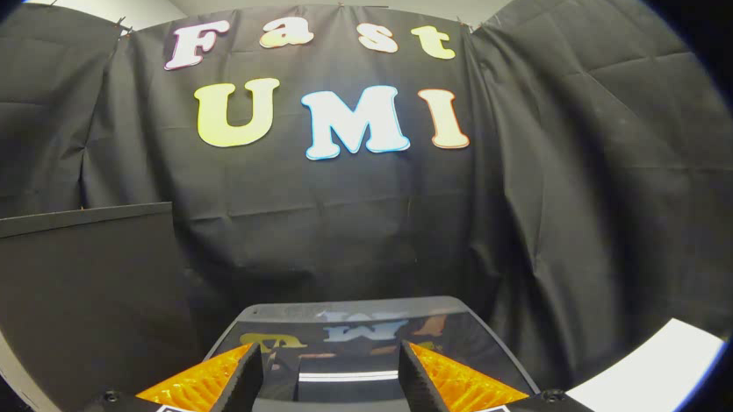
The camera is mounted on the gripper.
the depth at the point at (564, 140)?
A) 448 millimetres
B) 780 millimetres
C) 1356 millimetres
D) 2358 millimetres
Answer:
B
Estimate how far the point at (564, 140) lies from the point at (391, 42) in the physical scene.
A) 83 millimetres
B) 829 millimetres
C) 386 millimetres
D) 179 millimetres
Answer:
B
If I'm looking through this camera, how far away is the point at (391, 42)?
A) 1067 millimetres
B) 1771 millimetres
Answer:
A
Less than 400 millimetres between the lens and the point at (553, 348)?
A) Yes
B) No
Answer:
B
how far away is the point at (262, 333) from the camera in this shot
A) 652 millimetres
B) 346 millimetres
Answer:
B
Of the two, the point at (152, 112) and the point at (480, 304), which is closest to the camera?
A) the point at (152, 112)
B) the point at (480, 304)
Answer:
A
